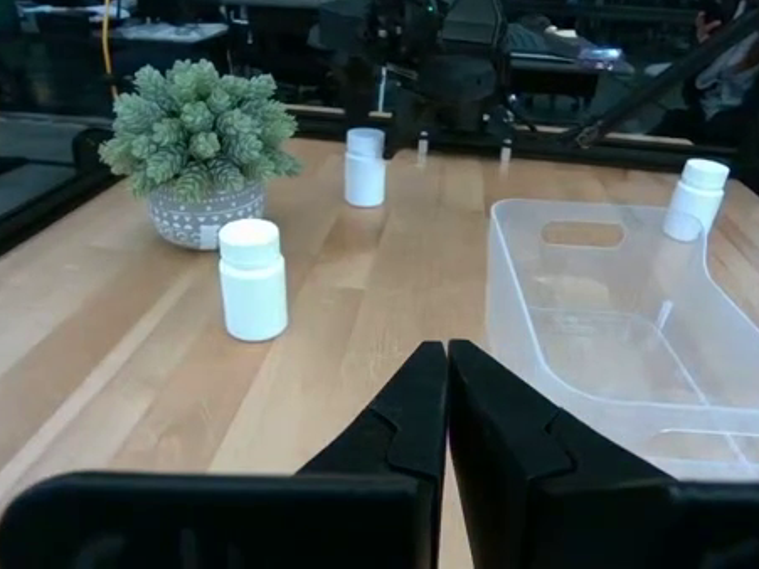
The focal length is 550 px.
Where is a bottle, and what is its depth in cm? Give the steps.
Location: (249, 249)
Edge pixels: (249, 219), (256, 340)
Span in the image = √((256 - 249)² + (340 - 219)²) = 121 px
True span ≈ 7.9 cm
Distance = focal length × true span / span in the image = 550 × 7.9 / 121 = 35.9 cm
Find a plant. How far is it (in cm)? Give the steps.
Location: (204, 128)
Edge pixels: (115, 131), (293, 131)
Span in the image = 293 - 115 = 178 px
True span ≈ 13.5 cm
Distance = focal length × true span / span in the image = 550 × 13.5 / 178 = 41.7 cm
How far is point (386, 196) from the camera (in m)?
0.601
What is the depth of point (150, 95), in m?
0.405
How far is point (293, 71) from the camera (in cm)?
118.1
